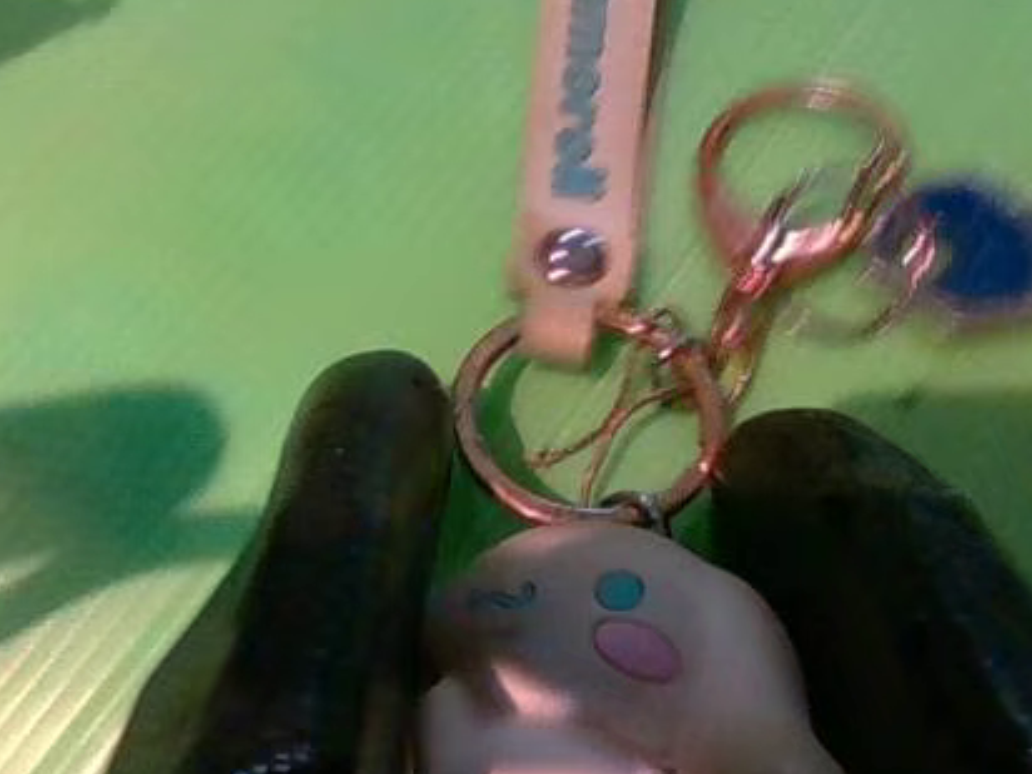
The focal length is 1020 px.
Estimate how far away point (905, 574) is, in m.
0.071
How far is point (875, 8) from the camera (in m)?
0.123
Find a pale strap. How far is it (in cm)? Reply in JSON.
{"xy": [592, 46], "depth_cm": 11.3}
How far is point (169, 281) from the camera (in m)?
0.125
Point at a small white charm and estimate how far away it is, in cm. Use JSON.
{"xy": [622, 732], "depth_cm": 7.5}
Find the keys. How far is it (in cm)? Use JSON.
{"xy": [812, 229], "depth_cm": 11.2}
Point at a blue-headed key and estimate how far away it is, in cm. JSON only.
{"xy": [988, 244], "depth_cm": 10.5}
